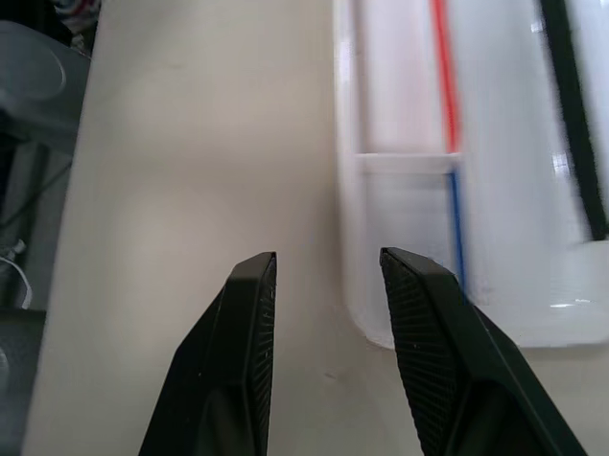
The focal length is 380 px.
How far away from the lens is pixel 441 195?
0.512ft

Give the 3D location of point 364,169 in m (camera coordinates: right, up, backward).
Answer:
(0.025, 0.025, -0.159)

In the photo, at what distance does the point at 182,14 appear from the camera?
0.594 feet

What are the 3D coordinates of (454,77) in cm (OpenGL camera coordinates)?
(6.6, 6.7, -16.7)

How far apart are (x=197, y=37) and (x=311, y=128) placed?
0.073m

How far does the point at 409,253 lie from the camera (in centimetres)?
9.2

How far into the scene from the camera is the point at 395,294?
8.9 cm

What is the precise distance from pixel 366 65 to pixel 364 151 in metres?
0.042

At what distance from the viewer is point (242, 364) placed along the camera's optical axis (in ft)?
0.198

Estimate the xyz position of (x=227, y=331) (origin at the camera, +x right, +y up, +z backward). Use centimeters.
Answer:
(-1.3, -1.8, -6.6)

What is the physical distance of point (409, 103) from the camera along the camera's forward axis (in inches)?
6.53

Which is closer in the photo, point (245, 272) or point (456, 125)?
point (245, 272)

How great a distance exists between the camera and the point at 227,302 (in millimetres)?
71

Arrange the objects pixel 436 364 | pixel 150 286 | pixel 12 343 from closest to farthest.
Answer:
pixel 436 364 → pixel 150 286 → pixel 12 343

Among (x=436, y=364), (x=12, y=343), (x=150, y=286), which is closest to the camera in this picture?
(x=436, y=364)

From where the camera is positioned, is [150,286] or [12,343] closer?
[150,286]

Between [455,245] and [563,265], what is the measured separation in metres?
0.041

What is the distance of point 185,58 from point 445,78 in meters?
0.119

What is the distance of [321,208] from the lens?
0.504 ft

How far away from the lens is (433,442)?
0.221 feet

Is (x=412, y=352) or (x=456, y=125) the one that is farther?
(x=456, y=125)

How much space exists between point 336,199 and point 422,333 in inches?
3.53

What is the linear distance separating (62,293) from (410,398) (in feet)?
0.448
